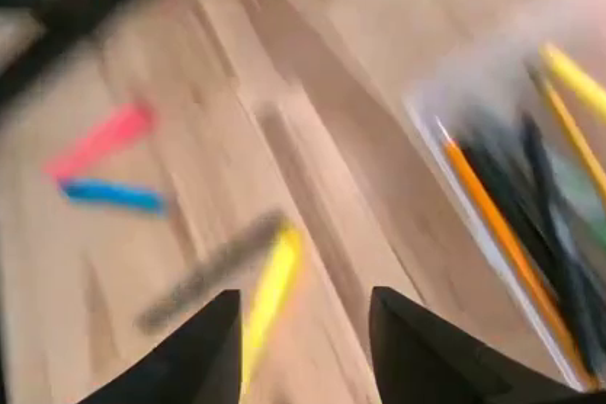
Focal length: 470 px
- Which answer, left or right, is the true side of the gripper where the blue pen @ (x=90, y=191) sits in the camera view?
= left
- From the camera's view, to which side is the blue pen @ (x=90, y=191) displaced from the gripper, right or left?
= left
